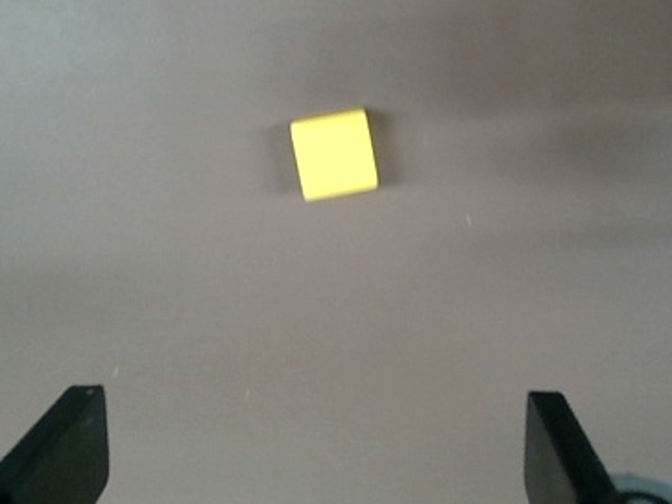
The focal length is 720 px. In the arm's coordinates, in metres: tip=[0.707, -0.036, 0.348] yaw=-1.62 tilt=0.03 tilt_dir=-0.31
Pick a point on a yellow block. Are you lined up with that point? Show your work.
Yellow block: pixel (335, 156)
Spot straight below the gripper: (346, 188)
Gap right in the image: about -0.006 m
Gap up in the image: about 0.029 m
Image right, in the arm's axes = (cos(yaw), sin(yaw)) = (cos(-1.62), sin(-1.62)) = (-0.049, -0.999)
Image up, in the arm's axes = (-sin(yaw), cos(yaw)) = (0.999, -0.049)
Move = gap right * image right + gap up * image up = -0.006 * (-0.049, -0.999) + 0.029 * (0.999, -0.049) = (0.029, 0.005) m
New position = tip + move = (0.707, -0.036) + (0.029, 0.005) = (0.736, -0.031) m
Distance to move = sqrt(0.029^2 + 0.005^2) = 0.029 m
Lined up (within 0.02 m)? 0.029 >= 0.02, so no
